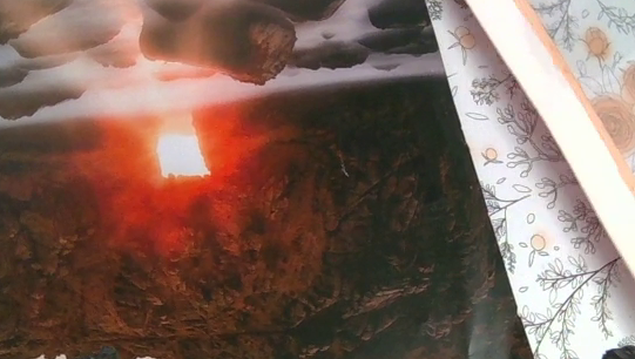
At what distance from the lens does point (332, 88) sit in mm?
269

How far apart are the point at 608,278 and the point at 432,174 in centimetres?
11.8

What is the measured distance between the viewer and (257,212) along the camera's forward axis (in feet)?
0.80

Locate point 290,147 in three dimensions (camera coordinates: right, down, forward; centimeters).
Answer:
(-1.3, -1.6, 25.5)

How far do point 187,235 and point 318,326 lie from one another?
0.241 feet

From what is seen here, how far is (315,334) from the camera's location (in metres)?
0.23

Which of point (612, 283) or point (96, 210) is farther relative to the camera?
point (612, 283)

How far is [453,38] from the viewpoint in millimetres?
296

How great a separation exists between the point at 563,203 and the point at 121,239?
23.3 centimetres

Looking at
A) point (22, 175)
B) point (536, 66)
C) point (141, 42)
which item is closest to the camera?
point (22, 175)

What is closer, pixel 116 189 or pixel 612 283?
pixel 116 189

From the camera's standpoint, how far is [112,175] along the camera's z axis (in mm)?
236

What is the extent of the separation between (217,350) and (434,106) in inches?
6.56

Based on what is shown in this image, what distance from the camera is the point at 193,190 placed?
0.791ft

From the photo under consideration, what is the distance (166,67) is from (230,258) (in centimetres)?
9.9

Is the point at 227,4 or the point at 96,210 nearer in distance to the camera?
the point at 96,210

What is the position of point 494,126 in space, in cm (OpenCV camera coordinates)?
(10.1, -3.0, 28.5)

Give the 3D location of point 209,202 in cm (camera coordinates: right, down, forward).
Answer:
(-5.0, 1.1, 24.1)

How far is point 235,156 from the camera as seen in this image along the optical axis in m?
0.25

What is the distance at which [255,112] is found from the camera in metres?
0.26

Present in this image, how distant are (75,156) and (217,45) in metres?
0.09

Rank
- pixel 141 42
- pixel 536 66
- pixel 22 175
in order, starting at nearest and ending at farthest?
pixel 22 175
pixel 141 42
pixel 536 66

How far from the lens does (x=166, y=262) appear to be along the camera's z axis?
0.756 ft
